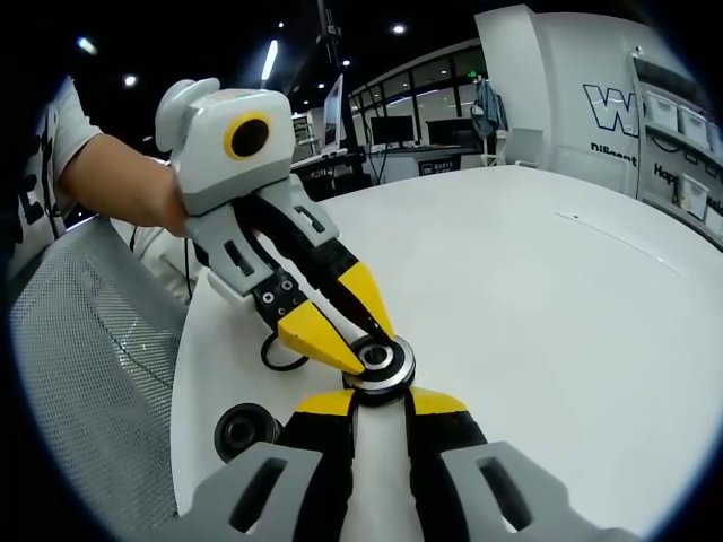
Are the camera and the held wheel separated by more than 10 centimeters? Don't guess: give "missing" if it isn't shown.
yep
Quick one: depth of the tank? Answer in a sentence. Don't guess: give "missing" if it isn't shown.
missing
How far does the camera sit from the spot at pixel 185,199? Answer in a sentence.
The distance from the camera to the spot at pixel 185,199 is 9.7 centimeters.
